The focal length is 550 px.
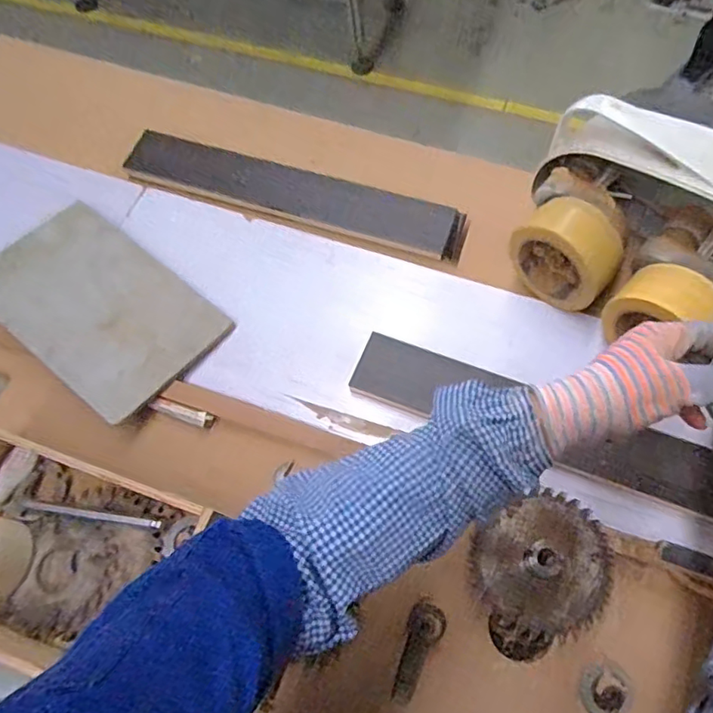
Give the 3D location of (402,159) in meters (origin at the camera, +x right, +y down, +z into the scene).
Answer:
(0.113, -0.448, 1.268)

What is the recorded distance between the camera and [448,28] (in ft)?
5.988

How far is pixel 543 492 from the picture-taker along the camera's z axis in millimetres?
550

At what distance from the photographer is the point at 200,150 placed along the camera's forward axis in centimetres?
88.5

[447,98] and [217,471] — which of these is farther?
[447,98]

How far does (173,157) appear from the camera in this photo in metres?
0.851

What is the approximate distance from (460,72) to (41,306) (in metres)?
1.597

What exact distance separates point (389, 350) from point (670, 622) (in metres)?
0.395

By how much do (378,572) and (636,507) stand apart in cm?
34.0

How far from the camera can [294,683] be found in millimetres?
515

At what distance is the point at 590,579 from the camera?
50.4 centimetres

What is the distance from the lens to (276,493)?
1.155ft

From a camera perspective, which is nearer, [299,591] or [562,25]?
[299,591]

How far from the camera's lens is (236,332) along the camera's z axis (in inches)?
26.74

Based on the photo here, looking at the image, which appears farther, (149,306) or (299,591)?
(149,306)

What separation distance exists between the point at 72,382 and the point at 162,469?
134 mm

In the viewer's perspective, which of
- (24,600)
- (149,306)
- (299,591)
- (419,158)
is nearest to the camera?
(299,591)

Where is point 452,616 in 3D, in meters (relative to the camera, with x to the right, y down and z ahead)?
(0.096, 0.256, 0.523)

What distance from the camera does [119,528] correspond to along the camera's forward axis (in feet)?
1.951

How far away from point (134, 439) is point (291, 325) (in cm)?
21.9

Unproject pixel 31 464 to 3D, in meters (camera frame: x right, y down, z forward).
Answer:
(-0.344, 0.118, 0.635)

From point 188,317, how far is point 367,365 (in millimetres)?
213

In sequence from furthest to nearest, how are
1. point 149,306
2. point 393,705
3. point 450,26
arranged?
point 450,26 → point 149,306 → point 393,705
